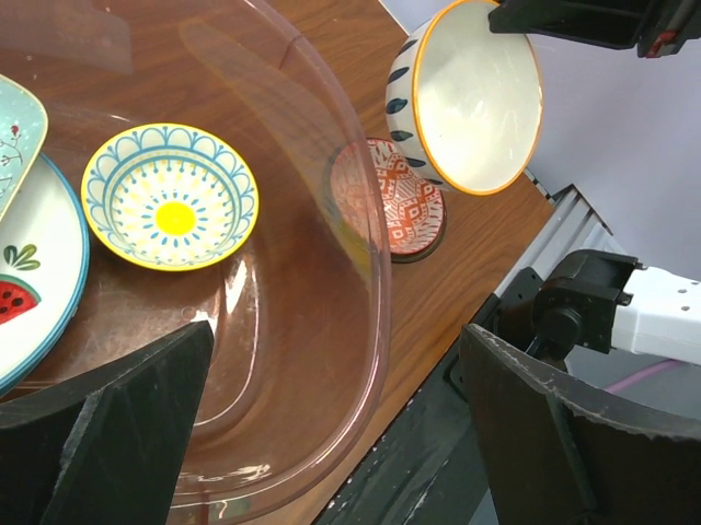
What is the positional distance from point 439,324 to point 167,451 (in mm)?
368

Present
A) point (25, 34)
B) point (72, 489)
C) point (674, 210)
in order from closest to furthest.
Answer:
1. point (72, 489)
2. point (25, 34)
3. point (674, 210)

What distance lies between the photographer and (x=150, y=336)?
1.075ft

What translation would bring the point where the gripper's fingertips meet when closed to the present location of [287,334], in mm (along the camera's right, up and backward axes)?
(-54, -36, -230)

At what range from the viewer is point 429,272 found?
473mm

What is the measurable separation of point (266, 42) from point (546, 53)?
0.44 metres

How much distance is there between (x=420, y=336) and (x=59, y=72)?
38.9 cm

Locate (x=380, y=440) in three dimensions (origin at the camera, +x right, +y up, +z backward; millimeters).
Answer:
(21, -156, -381)

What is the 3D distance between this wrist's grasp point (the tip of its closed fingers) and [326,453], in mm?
87

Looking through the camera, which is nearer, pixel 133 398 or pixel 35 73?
pixel 133 398

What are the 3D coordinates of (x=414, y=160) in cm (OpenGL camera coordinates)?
(3.3, 6.1, -24.5)

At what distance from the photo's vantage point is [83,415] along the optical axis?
0.260ft

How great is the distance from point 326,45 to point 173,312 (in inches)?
14.97

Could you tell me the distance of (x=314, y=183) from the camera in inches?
14.09

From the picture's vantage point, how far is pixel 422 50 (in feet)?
0.73

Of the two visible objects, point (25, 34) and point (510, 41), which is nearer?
point (510, 41)

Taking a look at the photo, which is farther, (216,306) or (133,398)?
(216,306)

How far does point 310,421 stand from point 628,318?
0.27 metres

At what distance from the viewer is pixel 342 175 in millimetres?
297

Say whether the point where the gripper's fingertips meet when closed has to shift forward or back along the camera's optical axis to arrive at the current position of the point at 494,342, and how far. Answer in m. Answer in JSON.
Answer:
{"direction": "back", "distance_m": 0.027}

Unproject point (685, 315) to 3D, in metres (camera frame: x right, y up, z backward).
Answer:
(0.245, -0.037, -0.316)

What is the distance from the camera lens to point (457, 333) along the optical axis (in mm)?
461

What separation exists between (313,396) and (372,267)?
16.9cm

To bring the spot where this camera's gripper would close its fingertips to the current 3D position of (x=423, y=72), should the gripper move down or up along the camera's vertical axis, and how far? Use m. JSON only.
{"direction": "up", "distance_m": 0.150}

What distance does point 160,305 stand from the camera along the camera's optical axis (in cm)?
33.9

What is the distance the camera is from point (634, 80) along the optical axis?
0.52 m

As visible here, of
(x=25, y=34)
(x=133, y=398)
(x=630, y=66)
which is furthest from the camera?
(x=630, y=66)
